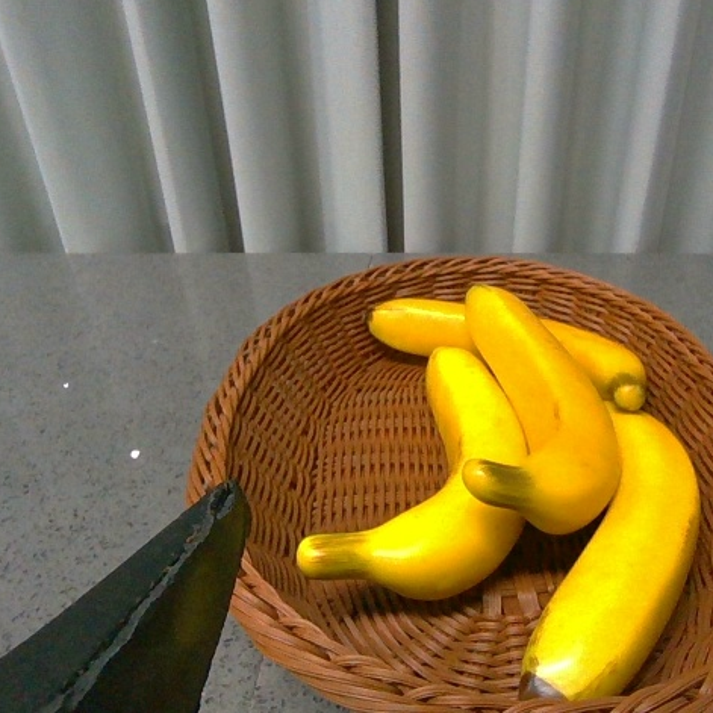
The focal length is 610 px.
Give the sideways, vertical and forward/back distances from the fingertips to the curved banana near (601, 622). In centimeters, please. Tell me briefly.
You'd move 5.4 centimetres right, 11.5 centimetres down and 5.9 centimetres forward.

